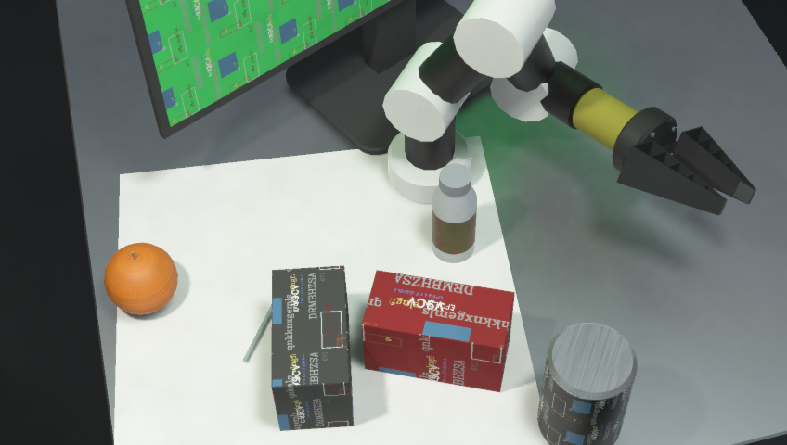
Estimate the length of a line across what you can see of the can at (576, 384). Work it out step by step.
Real size: about 7.2 cm
Edge pixels: (542, 379), (631, 392)
Apparent size = sqrt((631 - 542)^2 + (392 - 379)^2) = 90 px
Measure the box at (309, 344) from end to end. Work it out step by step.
Real size: about 14.3 cm
Edge pixels: (306, 268), (313, 428)
Apparent size = sqrt((313 - 306)^2 + (428 - 268)^2) = 160 px
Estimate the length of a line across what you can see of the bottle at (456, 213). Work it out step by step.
Real size: about 4.2 cm
Edge pixels: (432, 213), (476, 213)
Apparent size = 476 - 432 = 44 px
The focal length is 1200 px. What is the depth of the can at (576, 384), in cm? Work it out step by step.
Distance from the camera = focal length * real size / apparent size = 1200 * 7.2 / 90 = 96.0 cm
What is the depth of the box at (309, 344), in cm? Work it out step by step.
Distance from the camera = focal length * real size / apparent size = 1200 * 14.3 / 160 = 107.2 cm
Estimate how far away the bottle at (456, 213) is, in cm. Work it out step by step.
Distance from the camera = focal length * real size / apparent size = 1200 * 4.2 / 44 = 114.5 cm
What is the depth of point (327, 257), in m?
1.185
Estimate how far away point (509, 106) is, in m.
1.203
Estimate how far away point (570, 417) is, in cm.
99.3
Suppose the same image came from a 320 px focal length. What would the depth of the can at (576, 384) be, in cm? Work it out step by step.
Distance from the camera = focal length * real size / apparent size = 320 * 7.2 / 90 = 25.6 cm
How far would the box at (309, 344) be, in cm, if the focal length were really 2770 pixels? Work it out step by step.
Distance from the camera = focal length * real size / apparent size = 2770 * 14.3 / 160 = 247.6 cm
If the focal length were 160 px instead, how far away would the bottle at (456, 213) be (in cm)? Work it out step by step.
Distance from the camera = focal length * real size / apparent size = 160 * 4.2 / 44 = 15.3 cm
